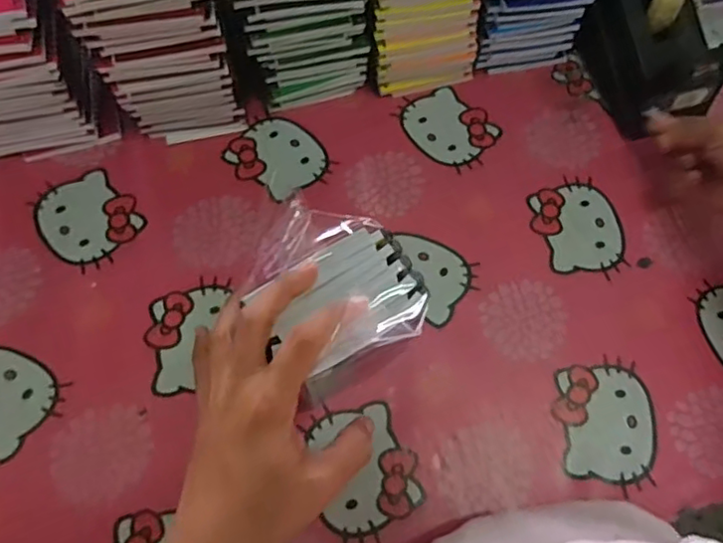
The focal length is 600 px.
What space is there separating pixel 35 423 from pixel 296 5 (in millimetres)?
353

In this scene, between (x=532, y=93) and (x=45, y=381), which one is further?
(x=532, y=93)

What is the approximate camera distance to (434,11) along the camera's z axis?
1.541ft

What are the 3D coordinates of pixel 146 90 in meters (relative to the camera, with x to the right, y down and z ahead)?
(-0.168, -0.144, 0.461)

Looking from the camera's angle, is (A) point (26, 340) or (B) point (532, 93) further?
(B) point (532, 93)

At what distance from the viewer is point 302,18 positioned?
442 mm

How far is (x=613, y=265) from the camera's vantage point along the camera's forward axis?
0.491m

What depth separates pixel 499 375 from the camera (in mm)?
465

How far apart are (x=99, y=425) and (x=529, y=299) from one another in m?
0.331

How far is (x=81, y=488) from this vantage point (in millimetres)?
439

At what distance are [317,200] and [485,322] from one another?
170 millimetres

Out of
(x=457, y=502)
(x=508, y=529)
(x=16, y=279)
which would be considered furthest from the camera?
(x=16, y=279)

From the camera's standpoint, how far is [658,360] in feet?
1.531

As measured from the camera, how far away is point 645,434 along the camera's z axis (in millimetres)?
451

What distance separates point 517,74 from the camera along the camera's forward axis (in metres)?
0.548

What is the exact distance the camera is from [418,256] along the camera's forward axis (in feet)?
1.613

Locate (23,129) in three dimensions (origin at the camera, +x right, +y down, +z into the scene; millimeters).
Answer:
(-275, -118, 488)

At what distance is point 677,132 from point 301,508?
0.375m

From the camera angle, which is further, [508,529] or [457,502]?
[457,502]

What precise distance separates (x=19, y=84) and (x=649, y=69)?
0.497 meters

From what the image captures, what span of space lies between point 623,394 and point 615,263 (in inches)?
4.07

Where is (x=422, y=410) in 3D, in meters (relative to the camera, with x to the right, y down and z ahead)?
(0.045, 0.097, 0.454)

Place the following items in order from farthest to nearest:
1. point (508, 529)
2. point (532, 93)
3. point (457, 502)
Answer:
point (532, 93) > point (457, 502) > point (508, 529)
